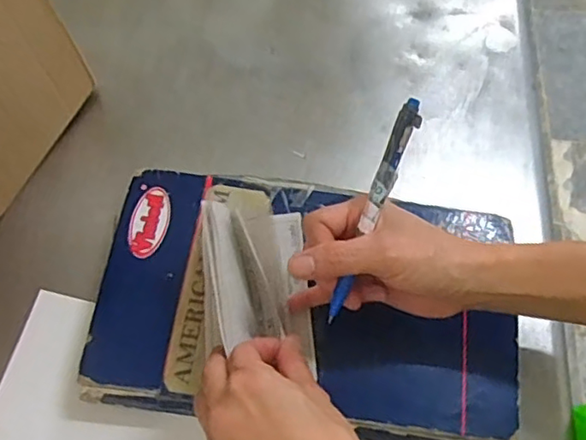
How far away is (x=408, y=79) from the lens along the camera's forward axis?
1.637 ft

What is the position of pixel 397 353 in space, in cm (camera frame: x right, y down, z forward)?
(6.8, 8.7, 38.1)

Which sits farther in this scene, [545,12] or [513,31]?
[545,12]

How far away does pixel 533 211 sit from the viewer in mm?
465

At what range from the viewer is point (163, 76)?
50.2cm

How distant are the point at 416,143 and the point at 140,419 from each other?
29.5 centimetres

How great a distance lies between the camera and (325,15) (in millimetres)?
530

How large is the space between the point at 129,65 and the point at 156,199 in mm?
153

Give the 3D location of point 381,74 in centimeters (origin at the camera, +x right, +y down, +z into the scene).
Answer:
(7.6, -12.4, 49.9)

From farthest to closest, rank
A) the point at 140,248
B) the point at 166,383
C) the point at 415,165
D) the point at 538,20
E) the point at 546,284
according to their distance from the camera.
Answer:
the point at 538,20 > the point at 415,165 > the point at 140,248 > the point at 166,383 > the point at 546,284

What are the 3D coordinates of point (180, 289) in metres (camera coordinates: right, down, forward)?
(-0.074, 0.046, 0.387)

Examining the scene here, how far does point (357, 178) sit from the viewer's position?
46.0cm

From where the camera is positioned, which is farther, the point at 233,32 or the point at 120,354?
the point at 233,32

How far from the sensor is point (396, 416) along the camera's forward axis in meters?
0.36

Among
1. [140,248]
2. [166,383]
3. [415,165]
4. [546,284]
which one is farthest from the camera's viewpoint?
[415,165]

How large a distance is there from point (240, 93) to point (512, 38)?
25.4 cm

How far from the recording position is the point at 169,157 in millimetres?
459

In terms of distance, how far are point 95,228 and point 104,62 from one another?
155 mm

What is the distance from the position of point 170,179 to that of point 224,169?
5.1cm

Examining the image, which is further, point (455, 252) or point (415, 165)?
point (415, 165)

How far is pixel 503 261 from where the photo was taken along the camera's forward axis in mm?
330

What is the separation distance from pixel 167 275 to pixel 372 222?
0.15m

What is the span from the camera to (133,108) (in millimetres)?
478
